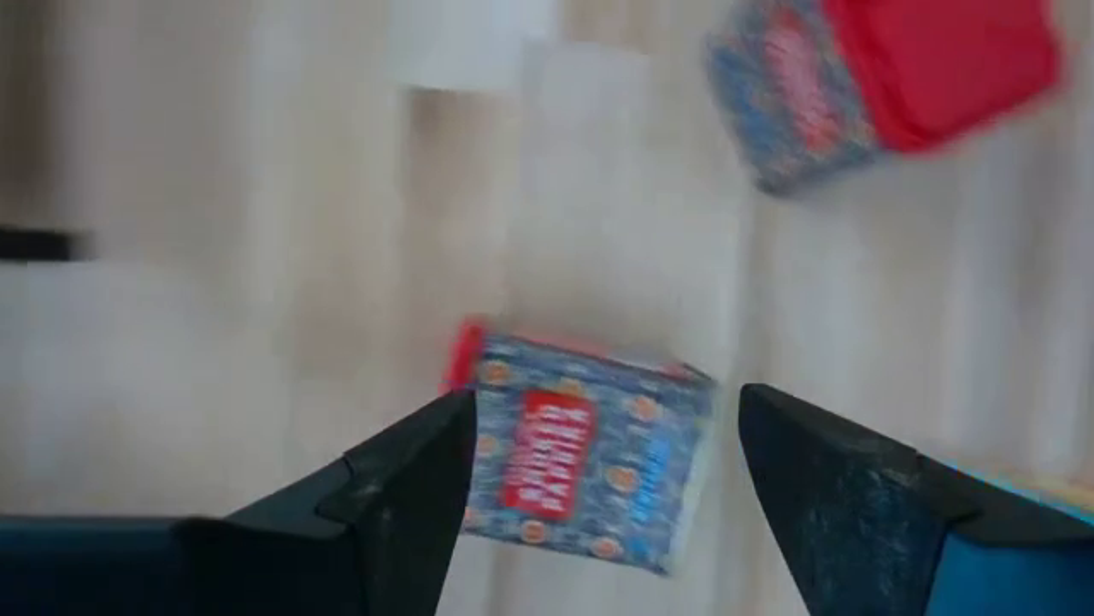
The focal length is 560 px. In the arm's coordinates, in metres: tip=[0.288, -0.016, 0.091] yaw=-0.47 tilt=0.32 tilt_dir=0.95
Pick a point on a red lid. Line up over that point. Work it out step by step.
Red lid: pixel (951, 59)
Going straight down, the gripper lands at: (575, 370)
Error right in the image ~ 0.086 m
Error up in the image ~ 0.078 m
Image right, in the arm's axes = (cos(yaw), sin(yaw)) = (cos(-0.47), sin(-0.47)) = (0.892, -0.453)
Image up, in the arm's axes = (-sin(yaw), cos(yaw)) = (0.453, 0.892)
Move = error right * image right + error up * image up = 0.086 * (0.892, -0.453) + 0.078 * (0.453, 0.892) = (0.112, 0.031) m
Target = tip + move = (0.288, -0.016) + (0.112, 0.031) = (0.400, 0.015) m
Length of the move = sqrt(0.112**2 + 0.031**2) = 0.116 m
Already lined up (within 0.02 m)? 0.116 >= 0.02, so no
